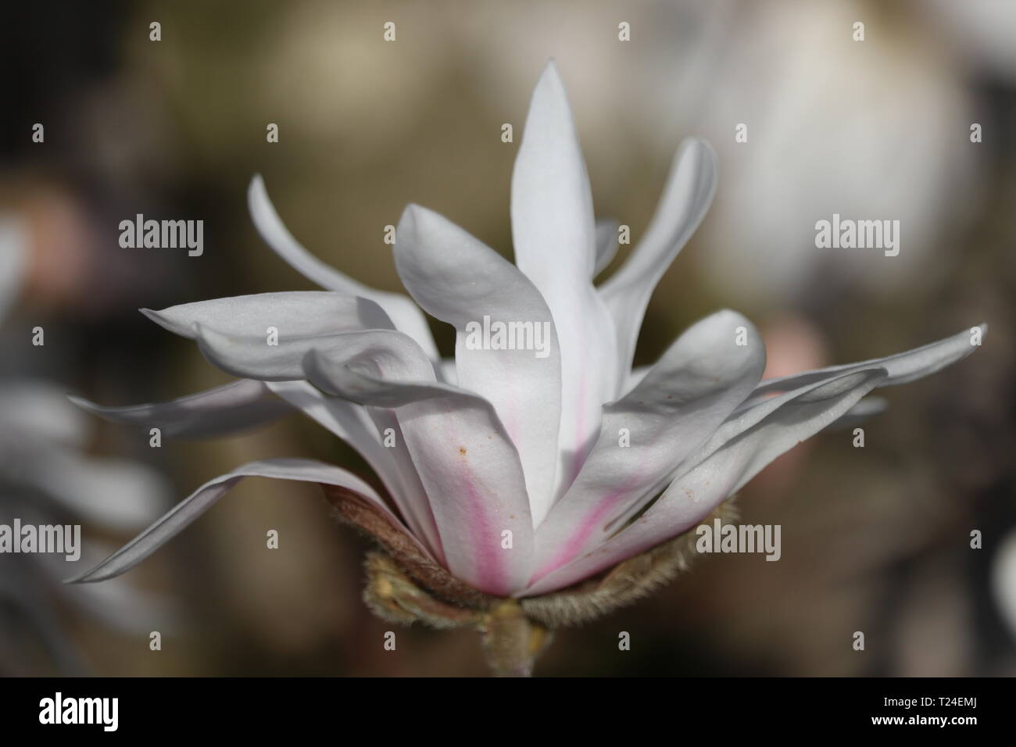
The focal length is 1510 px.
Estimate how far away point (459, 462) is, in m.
0.131
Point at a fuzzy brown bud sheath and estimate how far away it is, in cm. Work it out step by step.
Location: (498, 616)
Endpoints: (366, 580), (687, 567)
Apparent size = √((687 - 366)² + (580 - 567)²) = 321 px
Real size ≈ 3.0 cm
Depth = focal length · real size / apparent size = 1510 · 3.0 / 321 = 14.1 cm
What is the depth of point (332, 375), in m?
0.120
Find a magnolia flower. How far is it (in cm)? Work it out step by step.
Location: (509, 411)
Endpoints: (82, 405), (966, 350)
Apparent size = √((966 - 82)² + (405 - 350)²) = 886 px
Real size ≈ 7.9 cm
Depth = focal length · real size / apparent size = 1510 · 7.9 / 886 = 13.5 cm
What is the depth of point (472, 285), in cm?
12.6
